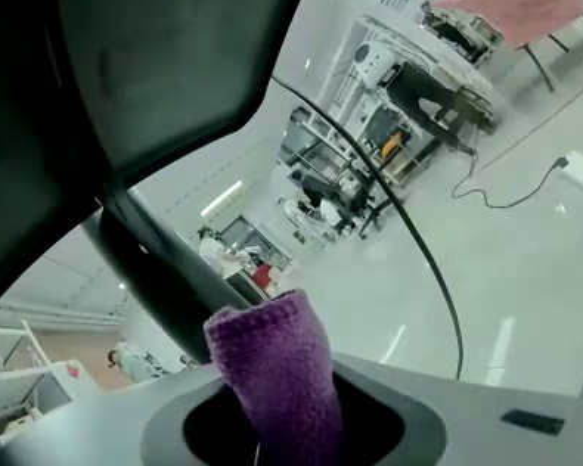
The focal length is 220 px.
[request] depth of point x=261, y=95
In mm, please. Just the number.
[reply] 163
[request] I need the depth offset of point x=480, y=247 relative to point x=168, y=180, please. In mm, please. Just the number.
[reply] -2923
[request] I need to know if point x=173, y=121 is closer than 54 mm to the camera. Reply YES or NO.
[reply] NO
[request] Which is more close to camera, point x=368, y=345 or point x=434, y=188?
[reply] point x=368, y=345
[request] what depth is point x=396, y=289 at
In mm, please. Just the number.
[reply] 1113
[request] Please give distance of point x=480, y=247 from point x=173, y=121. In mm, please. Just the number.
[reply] 1016
